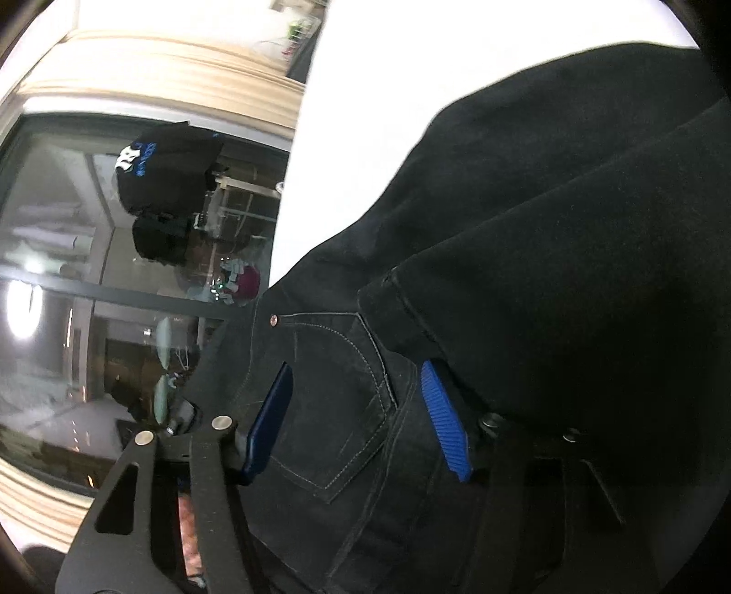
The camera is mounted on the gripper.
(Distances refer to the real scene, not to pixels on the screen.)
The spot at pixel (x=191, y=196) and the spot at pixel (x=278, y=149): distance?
72.7 cm.
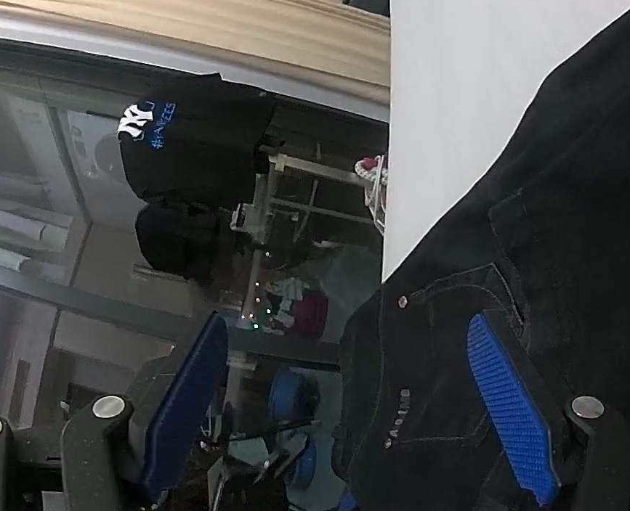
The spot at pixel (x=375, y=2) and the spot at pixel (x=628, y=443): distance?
195.2 cm.
